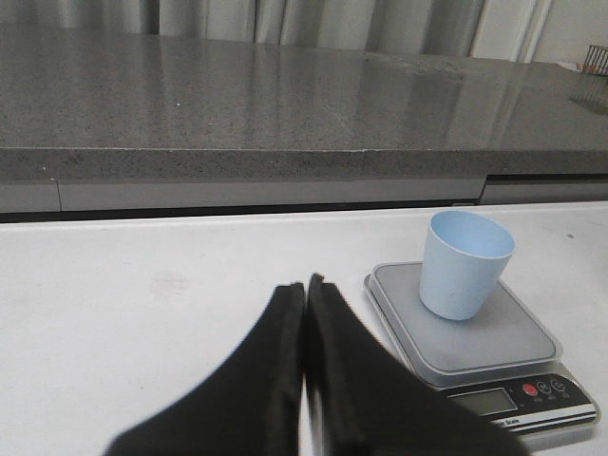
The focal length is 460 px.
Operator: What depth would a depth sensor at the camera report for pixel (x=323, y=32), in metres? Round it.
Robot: 1.21
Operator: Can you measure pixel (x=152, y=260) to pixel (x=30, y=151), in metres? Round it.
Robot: 0.17
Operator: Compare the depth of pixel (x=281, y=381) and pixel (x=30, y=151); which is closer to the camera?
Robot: pixel (x=281, y=381)
